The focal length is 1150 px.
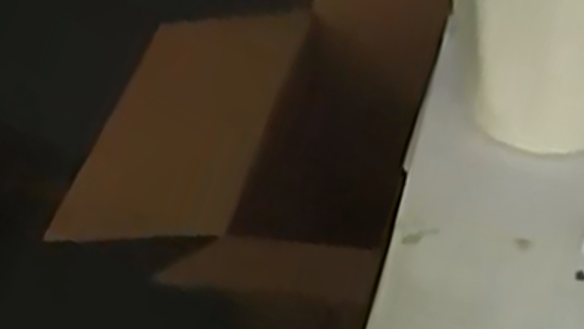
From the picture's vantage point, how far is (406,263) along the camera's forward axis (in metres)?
0.403

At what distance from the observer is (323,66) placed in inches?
40.87

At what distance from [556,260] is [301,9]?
696 millimetres

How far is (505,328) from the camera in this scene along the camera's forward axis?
0.362m

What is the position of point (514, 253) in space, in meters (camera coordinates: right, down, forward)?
(0.078, 0.031, 0.397)

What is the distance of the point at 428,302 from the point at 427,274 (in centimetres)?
1.8

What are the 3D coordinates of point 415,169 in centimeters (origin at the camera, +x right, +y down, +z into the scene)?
(4.7, 0.2, 43.6)

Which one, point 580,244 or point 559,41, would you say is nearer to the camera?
point 580,244

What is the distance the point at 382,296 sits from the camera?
0.380 m

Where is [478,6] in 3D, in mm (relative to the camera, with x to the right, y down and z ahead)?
(71, -60, 436)

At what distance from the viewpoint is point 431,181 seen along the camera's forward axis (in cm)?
43.0

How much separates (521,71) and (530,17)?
1.63 inches

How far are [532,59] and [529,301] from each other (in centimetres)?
12.3

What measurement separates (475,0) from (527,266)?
10.8 centimetres

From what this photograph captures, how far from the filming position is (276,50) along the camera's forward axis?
107.0 cm

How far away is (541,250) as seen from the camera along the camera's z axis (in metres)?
0.394

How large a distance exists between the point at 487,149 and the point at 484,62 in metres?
0.051

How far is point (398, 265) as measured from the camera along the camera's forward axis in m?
0.401

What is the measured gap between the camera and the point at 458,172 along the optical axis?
432 millimetres
